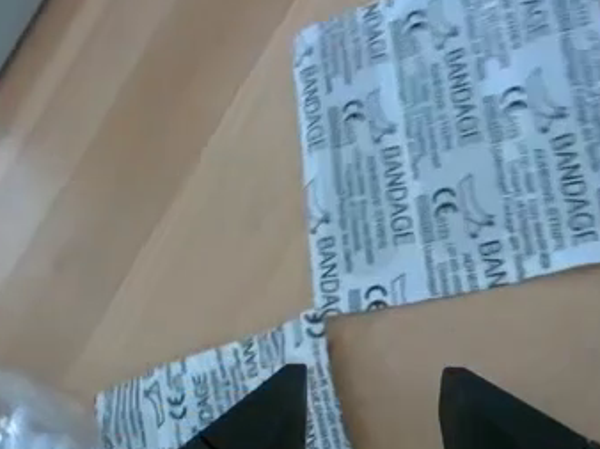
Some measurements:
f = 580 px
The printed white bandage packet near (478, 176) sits 6.6 centimeters from the gripper's fingertips.
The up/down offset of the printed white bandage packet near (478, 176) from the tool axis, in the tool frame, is 3.3 centimeters up.
